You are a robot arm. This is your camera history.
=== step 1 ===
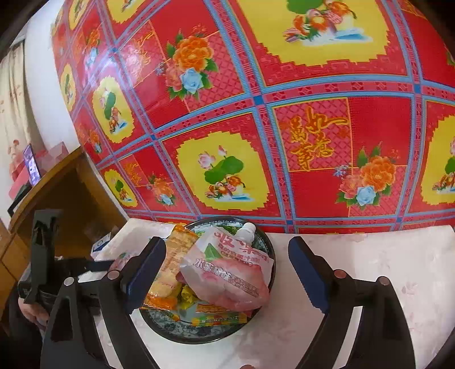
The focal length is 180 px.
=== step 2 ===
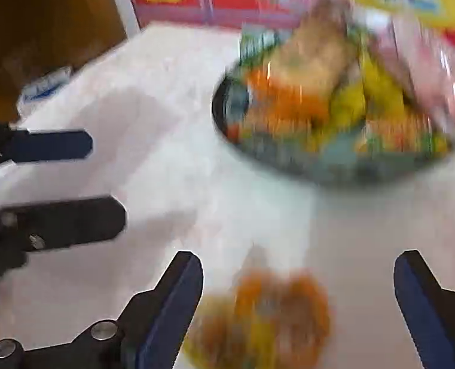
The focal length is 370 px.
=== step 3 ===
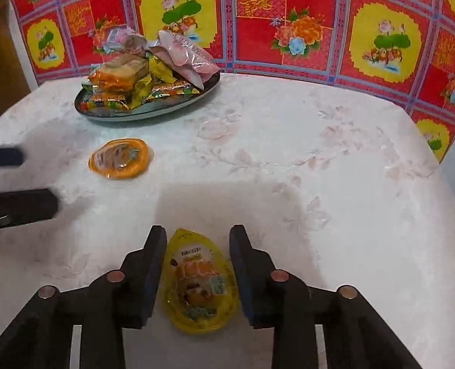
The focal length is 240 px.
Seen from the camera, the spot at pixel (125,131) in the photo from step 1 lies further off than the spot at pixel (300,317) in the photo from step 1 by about 11.1 cm.
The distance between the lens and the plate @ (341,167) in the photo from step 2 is 18.9 cm.
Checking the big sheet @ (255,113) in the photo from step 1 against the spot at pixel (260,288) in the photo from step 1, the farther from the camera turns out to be the big sheet @ (255,113) in the photo from step 1.
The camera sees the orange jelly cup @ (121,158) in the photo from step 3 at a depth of 16.1 cm.
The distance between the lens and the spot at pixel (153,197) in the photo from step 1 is 30.8 cm.
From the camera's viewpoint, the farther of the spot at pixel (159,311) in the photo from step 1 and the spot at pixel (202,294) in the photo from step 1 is the spot at pixel (159,311) in the photo from step 1.
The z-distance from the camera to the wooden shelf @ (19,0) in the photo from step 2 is 59.2 cm.
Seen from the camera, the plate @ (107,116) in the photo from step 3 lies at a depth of 20.5 cm.
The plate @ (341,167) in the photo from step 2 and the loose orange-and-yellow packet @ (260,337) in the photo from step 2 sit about 10.1 cm from each other.
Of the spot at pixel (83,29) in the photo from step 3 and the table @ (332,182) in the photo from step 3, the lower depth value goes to the table @ (332,182) in the photo from step 3.
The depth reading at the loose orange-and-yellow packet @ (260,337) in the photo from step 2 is 13.1 cm.
